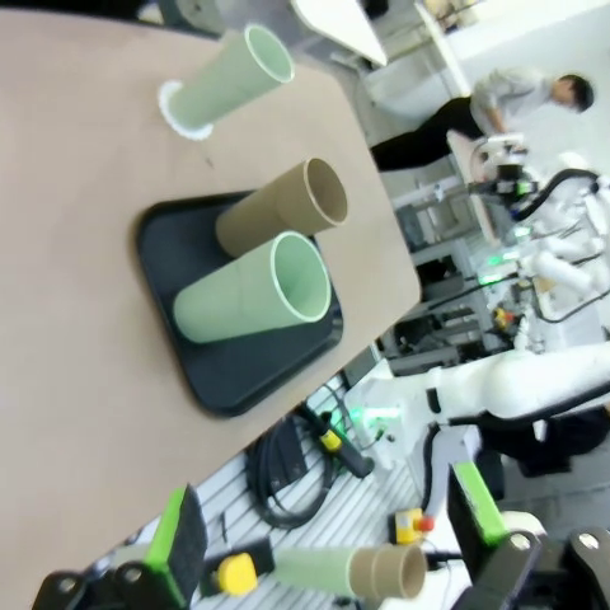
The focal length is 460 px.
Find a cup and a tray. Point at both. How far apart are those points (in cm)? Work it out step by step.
Cup: pixel (305, 200), depth ~ 49.6 cm
Tray: pixel (231, 374), depth ~ 54.9 cm
Difference in the image plane ~ 21.5 cm
Depth difference = 54.9 - 49.6 = 5.3 cm
Straight-line distance = sqrt(difference in the image plane**2 + depth difference**2) = sqrt(21.5**2 + 5.3**2) = 22.1 cm
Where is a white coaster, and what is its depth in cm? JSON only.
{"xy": [169, 88], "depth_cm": 57.6}
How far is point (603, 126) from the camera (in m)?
3.29
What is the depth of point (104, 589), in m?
0.08
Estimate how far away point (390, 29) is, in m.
3.40
